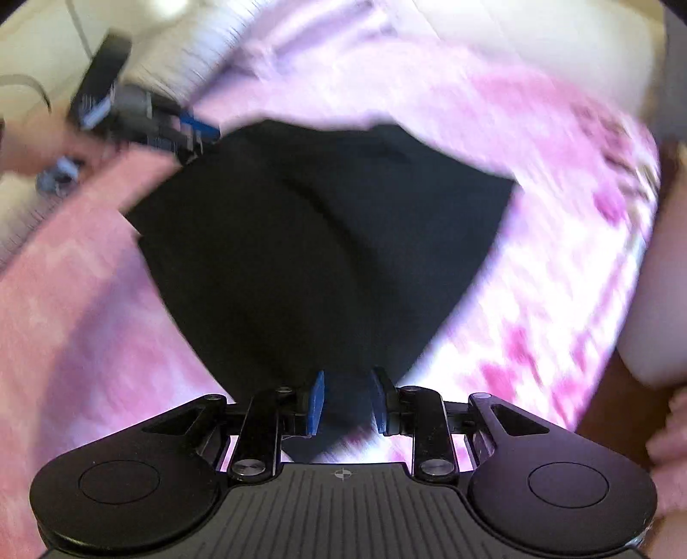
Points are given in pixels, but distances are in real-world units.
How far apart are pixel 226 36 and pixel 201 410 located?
734 mm

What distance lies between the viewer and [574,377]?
0.157 m

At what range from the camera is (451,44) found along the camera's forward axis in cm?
55.3

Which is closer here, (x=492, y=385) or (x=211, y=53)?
(x=492, y=385)

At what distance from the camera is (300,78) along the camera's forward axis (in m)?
0.523

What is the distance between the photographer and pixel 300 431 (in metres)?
0.088

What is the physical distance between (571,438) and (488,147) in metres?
0.304

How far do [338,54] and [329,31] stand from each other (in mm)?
63

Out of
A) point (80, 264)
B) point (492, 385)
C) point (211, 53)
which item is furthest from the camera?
point (211, 53)

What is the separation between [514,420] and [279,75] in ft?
2.436

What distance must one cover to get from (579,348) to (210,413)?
210mm

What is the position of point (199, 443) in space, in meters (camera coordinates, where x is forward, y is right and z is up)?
(0.066, -0.033, -0.033)

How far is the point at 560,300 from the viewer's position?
185 mm

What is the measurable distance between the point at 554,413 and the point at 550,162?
239 mm

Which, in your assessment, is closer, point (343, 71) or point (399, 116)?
point (399, 116)

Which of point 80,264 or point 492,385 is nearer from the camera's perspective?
point 492,385

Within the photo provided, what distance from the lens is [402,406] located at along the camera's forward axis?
0.305ft

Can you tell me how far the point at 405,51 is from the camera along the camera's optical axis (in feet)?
1.784

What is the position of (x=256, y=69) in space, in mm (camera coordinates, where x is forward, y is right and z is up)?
(548, -178, 502)

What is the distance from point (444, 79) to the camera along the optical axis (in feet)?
1.356

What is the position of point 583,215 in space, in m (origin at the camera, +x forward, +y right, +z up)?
(0.204, 0.203, 0.073)

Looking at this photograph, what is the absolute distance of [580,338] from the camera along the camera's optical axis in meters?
0.168

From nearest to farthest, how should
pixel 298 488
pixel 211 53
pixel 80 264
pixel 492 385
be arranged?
pixel 298 488 → pixel 492 385 → pixel 80 264 → pixel 211 53
